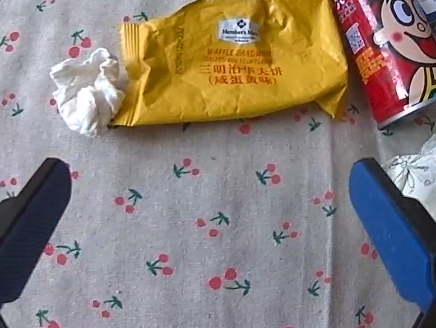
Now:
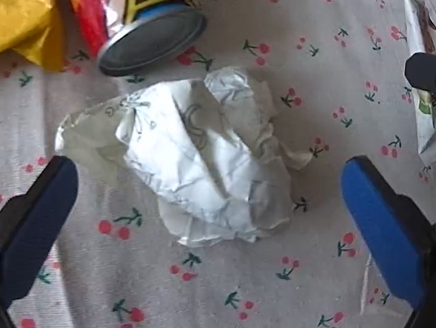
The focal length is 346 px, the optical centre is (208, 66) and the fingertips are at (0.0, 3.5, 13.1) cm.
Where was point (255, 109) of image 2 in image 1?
out of view
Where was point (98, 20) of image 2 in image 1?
[388, 87]
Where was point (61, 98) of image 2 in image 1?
[342, 144]
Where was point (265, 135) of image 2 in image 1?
out of view
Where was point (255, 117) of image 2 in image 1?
out of view
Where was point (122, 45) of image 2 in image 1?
[411, 112]
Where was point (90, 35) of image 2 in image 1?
[380, 98]
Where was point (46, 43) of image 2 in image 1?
[341, 98]
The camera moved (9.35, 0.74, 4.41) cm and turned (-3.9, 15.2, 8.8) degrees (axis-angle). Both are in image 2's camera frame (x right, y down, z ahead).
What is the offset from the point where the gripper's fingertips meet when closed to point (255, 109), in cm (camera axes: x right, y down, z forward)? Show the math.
In image 1: out of view, so can't triangulate
Depth ≈ 14.1 cm
Right of the camera = (x - centre x) × depth / focal length = (255 - 208) × 14.1 / 346 = 1.9 cm
Down from the camera = (y - centre y) × depth / focal length = (109 - 66) × 14.1 / 346 = 1.8 cm
From the fingertips = (right, down, depth) - fingertips = (1.9, 1.8, 14.1) - (0.0, 3.5, 13.1) = (1.9, -1.7, 1.0) cm
Between the fingers? maybe
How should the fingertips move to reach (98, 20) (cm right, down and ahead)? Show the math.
In image 1: (388, 87)
Lens distortion: too large to triangulate
Depth ≈ 12.7 cm
Right of the camera ≈ -4.2 cm
Down from the camera ≈ -1.7 cm
From the fingertips = (right, down, depth) - fingertips = (-4.2, -1.7, 12.7) - (0.0, 3.5, 13.1) = (-4.2, -5.2, -0.4) cm
Between the fingers? no
